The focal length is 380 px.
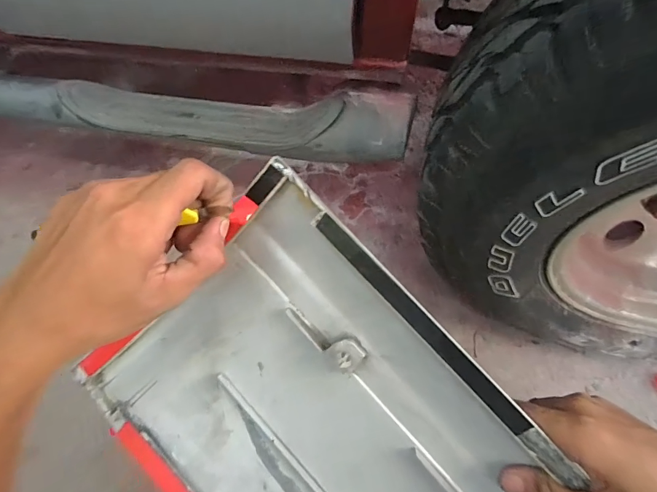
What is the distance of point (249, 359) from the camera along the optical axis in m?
0.287

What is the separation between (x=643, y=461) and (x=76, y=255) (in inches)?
12.44

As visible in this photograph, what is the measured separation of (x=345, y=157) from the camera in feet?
1.784

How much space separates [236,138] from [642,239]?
0.647 m

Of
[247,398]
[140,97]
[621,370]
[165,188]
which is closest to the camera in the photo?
[165,188]

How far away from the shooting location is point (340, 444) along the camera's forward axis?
274 millimetres

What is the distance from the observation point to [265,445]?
0.281 m

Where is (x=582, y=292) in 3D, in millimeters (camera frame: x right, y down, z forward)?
(393, 72, 580)

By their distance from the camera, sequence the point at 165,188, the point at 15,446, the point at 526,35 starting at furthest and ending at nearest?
the point at 526,35, the point at 15,446, the point at 165,188

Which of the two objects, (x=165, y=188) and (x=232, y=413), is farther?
(x=232, y=413)

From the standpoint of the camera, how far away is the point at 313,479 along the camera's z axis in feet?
0.908

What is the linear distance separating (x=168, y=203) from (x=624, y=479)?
28.3 centimetres

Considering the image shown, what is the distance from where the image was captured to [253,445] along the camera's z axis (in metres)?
0.283

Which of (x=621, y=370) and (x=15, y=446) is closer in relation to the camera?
(x=15, y=446)

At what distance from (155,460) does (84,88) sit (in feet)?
1.999

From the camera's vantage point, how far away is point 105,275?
188 mm

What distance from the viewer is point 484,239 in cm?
48.6

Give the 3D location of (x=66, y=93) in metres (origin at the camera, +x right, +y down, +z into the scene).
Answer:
(-0.429, -0.249, 0.620)

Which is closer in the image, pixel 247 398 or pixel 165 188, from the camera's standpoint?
pixel 165 188

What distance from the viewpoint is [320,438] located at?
0.277 meters

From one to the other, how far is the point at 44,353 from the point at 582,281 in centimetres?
65.4

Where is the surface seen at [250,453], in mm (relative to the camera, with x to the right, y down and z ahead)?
(-57, 153, 282)

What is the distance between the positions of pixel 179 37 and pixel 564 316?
0.805 meters
